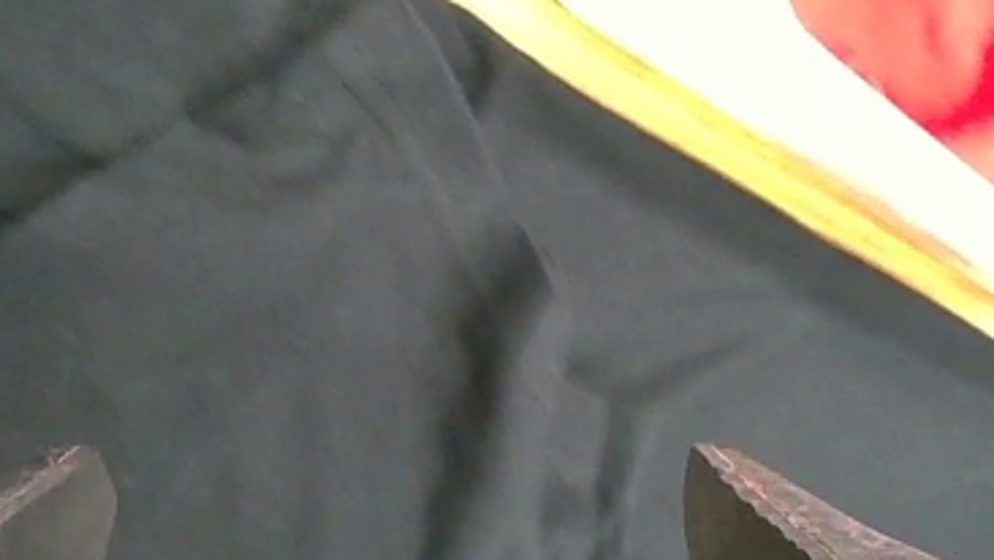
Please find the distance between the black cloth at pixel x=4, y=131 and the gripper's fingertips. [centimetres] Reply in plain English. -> Around 11.8 cm, I'd say.
